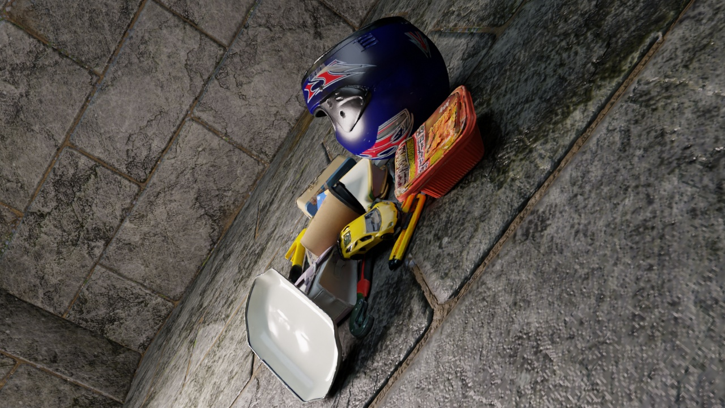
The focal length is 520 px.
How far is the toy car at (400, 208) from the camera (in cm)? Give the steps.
Endpoints: (372, 203), (413, 203)
Real span: about 7.7 cm
Span in the image = 413 - 372 = 41 px
Depth = focal length * real span / span in the image = 520 * 7.7 / 41 = 97.7 cm
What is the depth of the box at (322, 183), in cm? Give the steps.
Endpoints: (349, 157), (304, 214)
Real span: about 17.6 cm
Span in the image = sqrt((349 - 304)^2 + (214 - 157)^2) = 73 px
Depth = focal length * real span / span in the image = 520 * 17.6 / 73 = 125.4 cm
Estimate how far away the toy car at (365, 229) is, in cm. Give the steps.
Endpoints: (340, 249), (400, 210)
Real span: about 12.9 cm
Span in the image = sqrt((400 - 340)^2 + (249 - 210)^2) = 72 px
Depth = focal length * real span / span in the image = 520 * 12.9 / 72 = 93.2 cm
